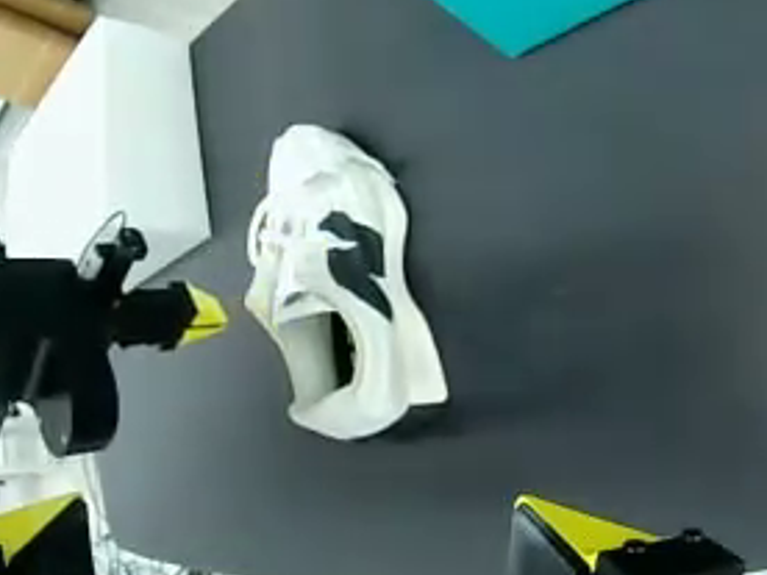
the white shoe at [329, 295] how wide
My estimate is 13.1 cm.

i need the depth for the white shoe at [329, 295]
About 43.2 cm.

